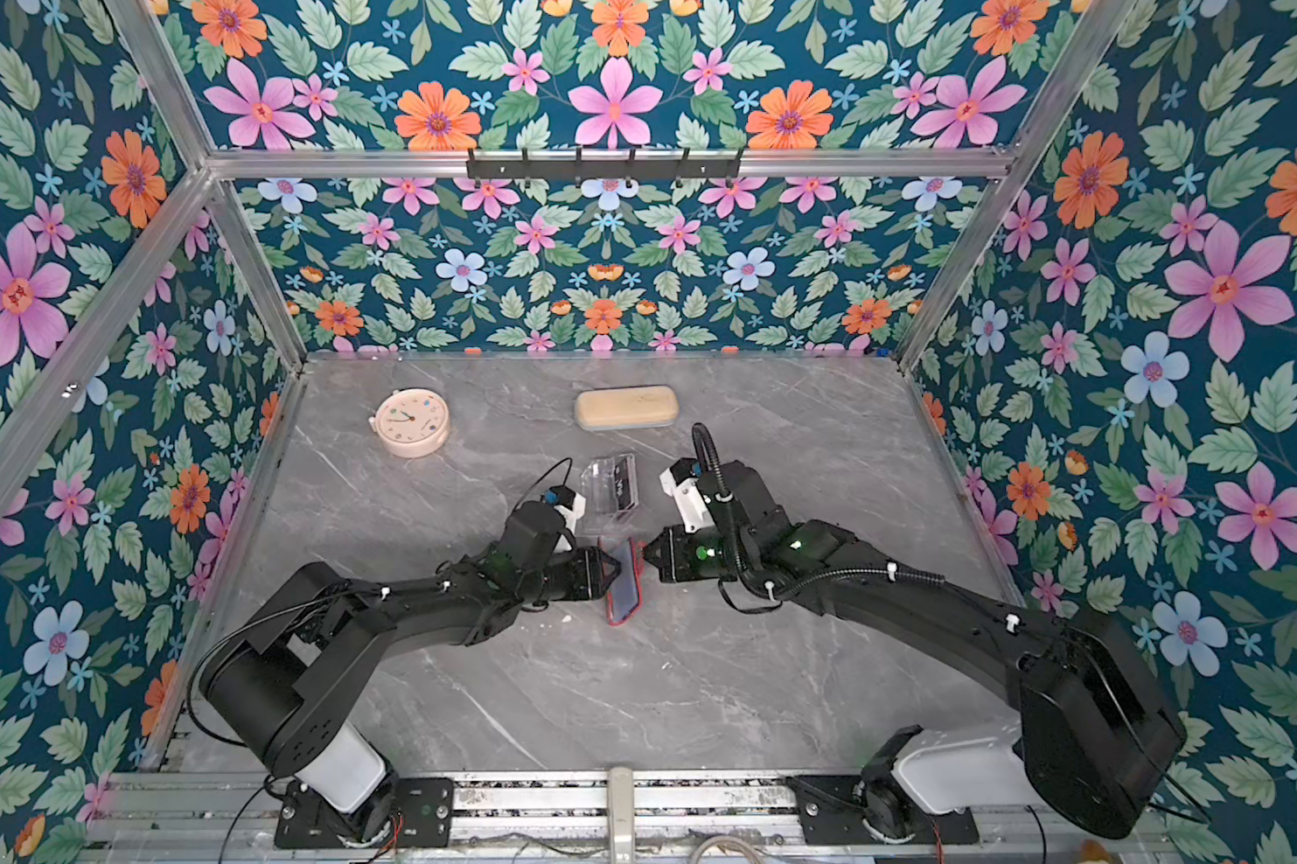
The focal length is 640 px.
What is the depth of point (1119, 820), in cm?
42.2
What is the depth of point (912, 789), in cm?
63.0
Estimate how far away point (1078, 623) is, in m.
0.457
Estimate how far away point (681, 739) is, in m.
0.811
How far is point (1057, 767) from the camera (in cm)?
44.2
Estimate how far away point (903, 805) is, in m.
0.652
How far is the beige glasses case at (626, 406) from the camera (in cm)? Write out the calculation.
Opposite edges: (575, 408), (678, 405)
Actual size: about 17.7 cm
Apparent size = sqrt((678 - 575)^2 + (408 - 405)^2) = 103 px
Distance from the camera = focal length * actual size / apparent size = 640 * 17.7 / 103 = 110.0 cm
